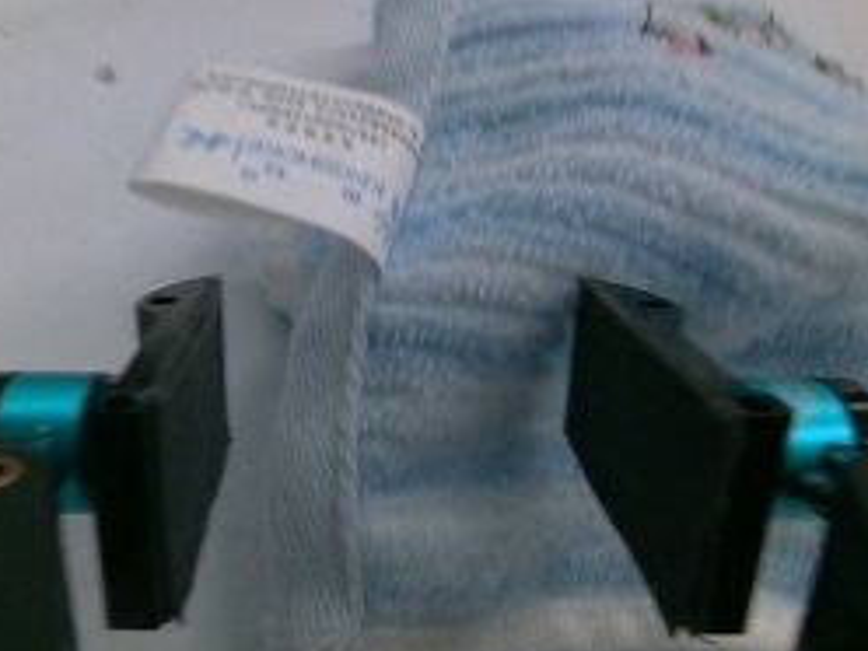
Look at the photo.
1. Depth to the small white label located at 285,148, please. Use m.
0.103 m
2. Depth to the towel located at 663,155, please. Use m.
0.102 m
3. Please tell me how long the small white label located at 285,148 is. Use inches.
1.3 in
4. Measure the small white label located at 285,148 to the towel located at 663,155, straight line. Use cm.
5.1 cm
